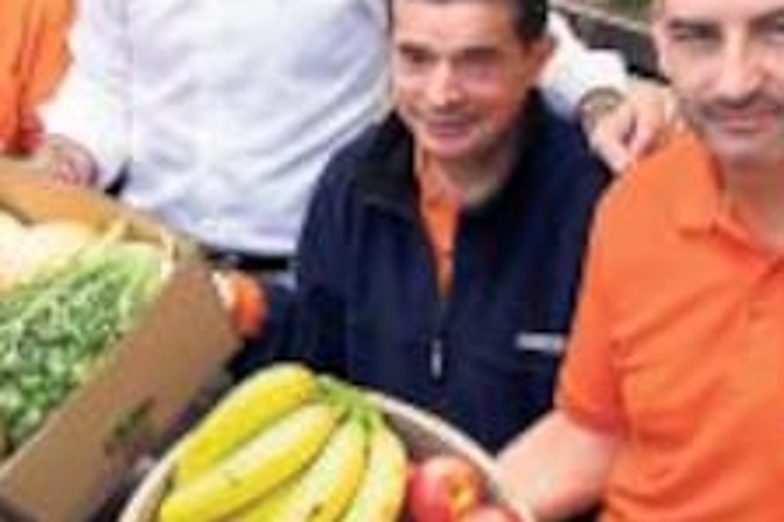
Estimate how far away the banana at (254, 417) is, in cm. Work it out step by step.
Edges: (172, 474), (316, 376)
Physical size ≈ 18.4 cm
Size in pixels = √((316 − 172)² + (474 − 376)²) = 174 px
Focal length ≈ 1700 px
Depth = focal length × physical size ÷ size in pixels = 1700 × 18.4 ÷ 174 = 179.8 cm
